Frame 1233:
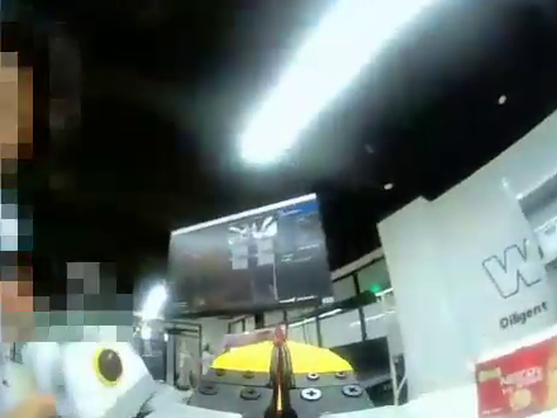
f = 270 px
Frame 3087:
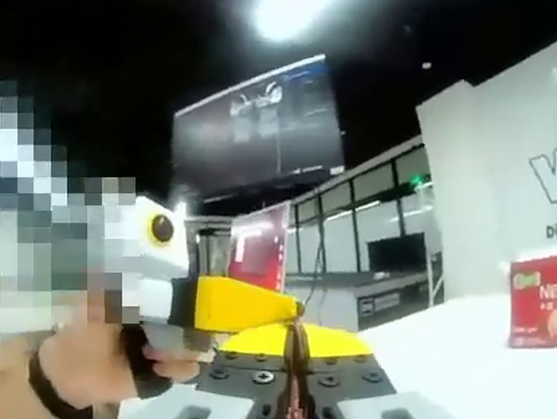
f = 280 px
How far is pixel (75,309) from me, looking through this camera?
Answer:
Somewhere near 0.5 ft.
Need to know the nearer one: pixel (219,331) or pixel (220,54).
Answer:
Pretty sure it's pixel (219,331).
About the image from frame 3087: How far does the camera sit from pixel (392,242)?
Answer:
Approximately 11.0 ft.
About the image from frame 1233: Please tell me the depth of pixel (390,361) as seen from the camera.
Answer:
Its depth is about 7.0 ft.
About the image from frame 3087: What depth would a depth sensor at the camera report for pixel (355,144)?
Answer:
12.3 ft from the camera.
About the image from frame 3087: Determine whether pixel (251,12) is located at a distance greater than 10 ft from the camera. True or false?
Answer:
False
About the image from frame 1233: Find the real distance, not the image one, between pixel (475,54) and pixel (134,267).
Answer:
They're about 16.5 ft apart.
